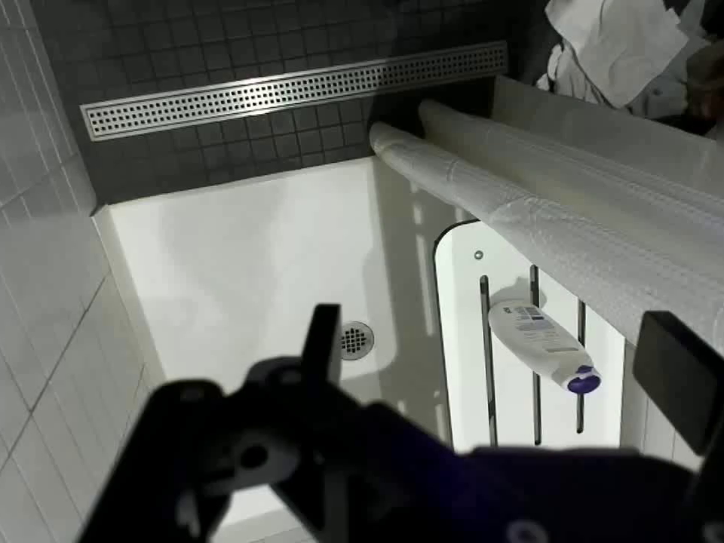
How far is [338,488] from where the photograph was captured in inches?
3.82

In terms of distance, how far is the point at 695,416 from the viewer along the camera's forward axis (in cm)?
12.7

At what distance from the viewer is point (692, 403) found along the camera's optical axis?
12.9 centimetres

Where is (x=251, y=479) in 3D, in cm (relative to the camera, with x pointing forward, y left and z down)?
(11.5, 2.3, 4.3)

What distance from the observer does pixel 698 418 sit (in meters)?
0.127

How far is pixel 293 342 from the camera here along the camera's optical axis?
1560mm

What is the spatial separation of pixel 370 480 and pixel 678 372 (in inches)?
3.62

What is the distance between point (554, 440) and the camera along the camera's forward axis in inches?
45.13

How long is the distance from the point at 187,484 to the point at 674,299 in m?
0.483

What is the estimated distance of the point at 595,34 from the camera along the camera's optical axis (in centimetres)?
134.8

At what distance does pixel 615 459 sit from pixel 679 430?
0.179 ft

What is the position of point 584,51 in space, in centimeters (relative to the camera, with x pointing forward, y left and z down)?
(136.3, -55.8, -55.3)

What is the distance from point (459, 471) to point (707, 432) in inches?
3.12

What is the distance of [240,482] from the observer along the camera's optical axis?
0.377ft

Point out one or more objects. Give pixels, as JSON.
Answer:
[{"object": "white bottle", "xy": [544, 347]}]
